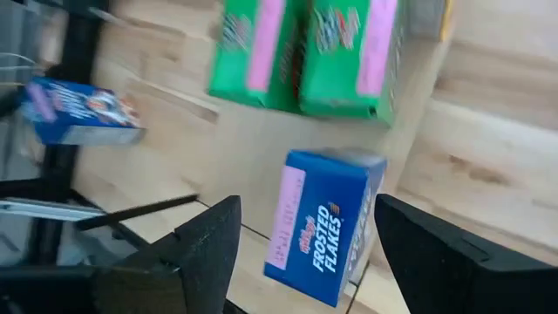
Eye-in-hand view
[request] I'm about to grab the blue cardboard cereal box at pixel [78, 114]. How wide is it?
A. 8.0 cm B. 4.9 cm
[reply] A. 8.0 cm
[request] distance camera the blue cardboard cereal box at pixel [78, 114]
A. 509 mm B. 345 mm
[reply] B. 345 mm
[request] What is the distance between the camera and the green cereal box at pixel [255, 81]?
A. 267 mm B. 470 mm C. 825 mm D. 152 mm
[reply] D. 152 mm
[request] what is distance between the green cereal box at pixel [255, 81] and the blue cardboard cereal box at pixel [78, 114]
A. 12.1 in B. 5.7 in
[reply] A. 12.1 in
